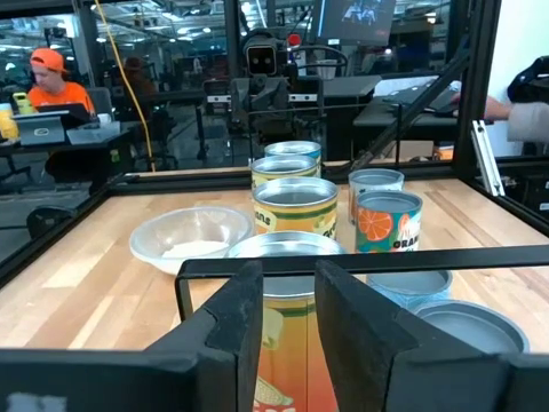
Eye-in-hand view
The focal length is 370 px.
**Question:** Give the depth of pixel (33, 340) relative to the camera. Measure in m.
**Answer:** about 0.353 m

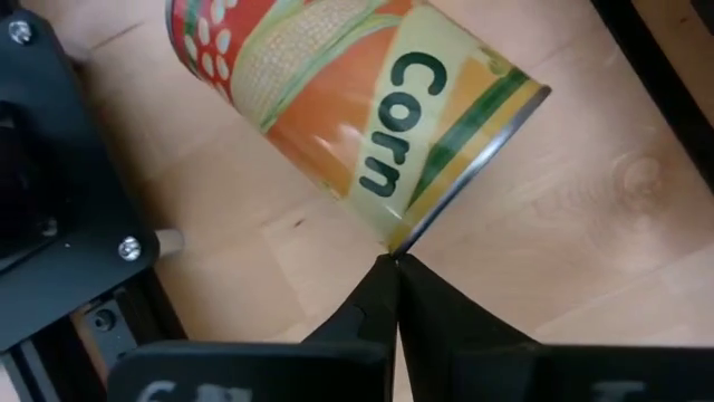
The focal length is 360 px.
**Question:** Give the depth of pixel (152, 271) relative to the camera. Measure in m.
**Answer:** about 0.173 m

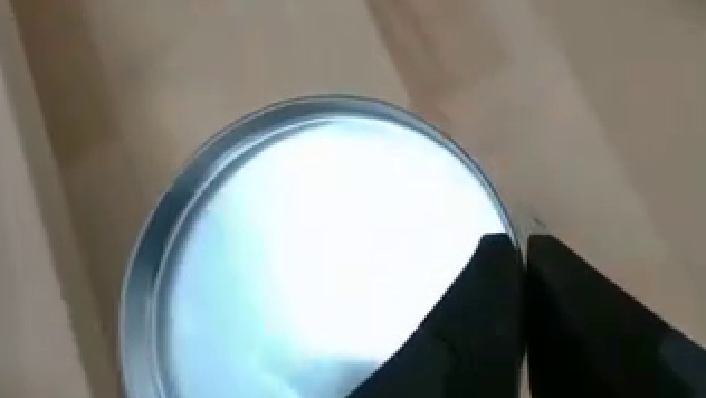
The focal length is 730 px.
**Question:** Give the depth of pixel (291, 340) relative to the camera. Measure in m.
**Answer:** about 0.121 m

